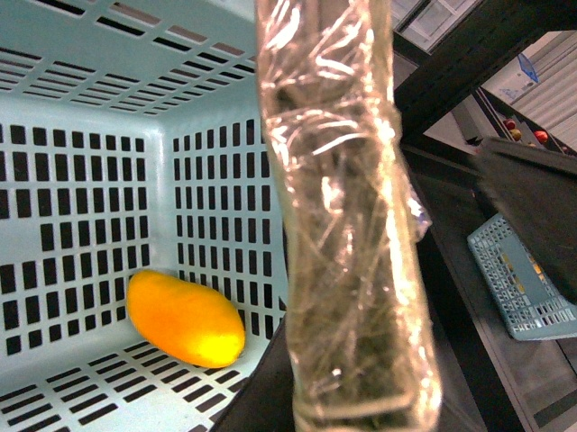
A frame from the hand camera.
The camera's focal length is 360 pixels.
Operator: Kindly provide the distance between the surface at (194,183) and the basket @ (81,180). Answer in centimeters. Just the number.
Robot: 8.8
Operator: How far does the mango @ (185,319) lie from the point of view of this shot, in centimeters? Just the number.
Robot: 26.3
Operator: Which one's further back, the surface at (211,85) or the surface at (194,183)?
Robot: surface at (194,183)
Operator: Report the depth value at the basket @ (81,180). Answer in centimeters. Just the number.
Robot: 28.5
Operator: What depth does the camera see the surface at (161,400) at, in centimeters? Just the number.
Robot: 23.3
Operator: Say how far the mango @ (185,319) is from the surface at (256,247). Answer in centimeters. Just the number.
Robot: 7.4
